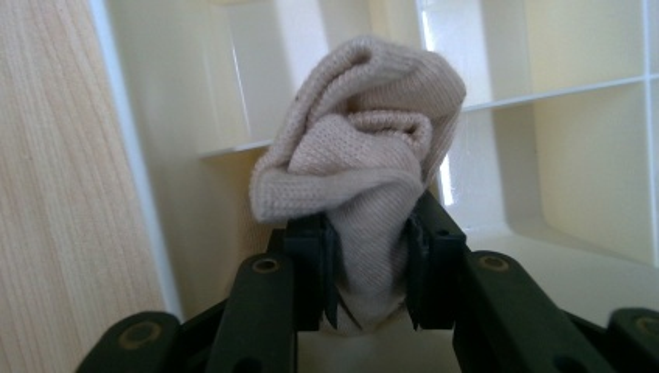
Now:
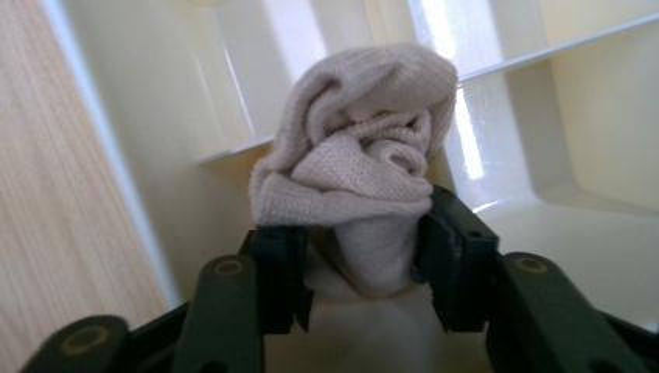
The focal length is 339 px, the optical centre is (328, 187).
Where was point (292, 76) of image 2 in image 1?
[295, 84]
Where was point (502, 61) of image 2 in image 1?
[491, 101]
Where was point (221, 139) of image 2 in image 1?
[217, 136]
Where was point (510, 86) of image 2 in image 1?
[495, 124]
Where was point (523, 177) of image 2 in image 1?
[498, 209]
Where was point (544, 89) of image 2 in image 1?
[525, 130]
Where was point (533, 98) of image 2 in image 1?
[515, 137]
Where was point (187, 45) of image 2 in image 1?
[195, 39]
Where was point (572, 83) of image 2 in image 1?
[550, 128]
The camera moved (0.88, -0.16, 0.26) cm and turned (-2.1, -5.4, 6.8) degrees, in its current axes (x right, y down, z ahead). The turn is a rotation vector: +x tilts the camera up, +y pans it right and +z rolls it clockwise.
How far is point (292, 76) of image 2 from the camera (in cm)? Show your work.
Match in image 1: (295, 84)
Lens distortion: small
Corrected for the turn = (295, 84) rotated by (2.1, 5.4, -6.8) degrees = (314, 74)
Parallax in x = 314 − 292 = 22 px
Pixels from centre = 314 − 328 = -14 px
Depth = (focal length × move right − pixels from centre × move ahead) ÷ parallax = (339 × 0.88 − (-14) × 0.26) ÷ 22 = (298.32 − (-3.64)) ÷ 22 = 301.96 ÷ 22 = 13.7 cm
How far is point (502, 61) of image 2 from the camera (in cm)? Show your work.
Match in image 1: (491, 101)
Lens distortion: small
Corrected for the turn = (491, 101) rotated by (2.1, 5.4, -6.8) degrees = (521, 61)
Parallax in x = 521 − 502 = 19 px
Pixels from centre = 521 − 328 = 193 px
Depth = (focal length × move right − pixels from centre × move ahead) ÷ parallax = (339 × 0.88 − 193 × 0.26) ÷ 19 = (298.32 − 50.18) ÷ 19 = 248.14 ÷ 19 = 13.1 cm
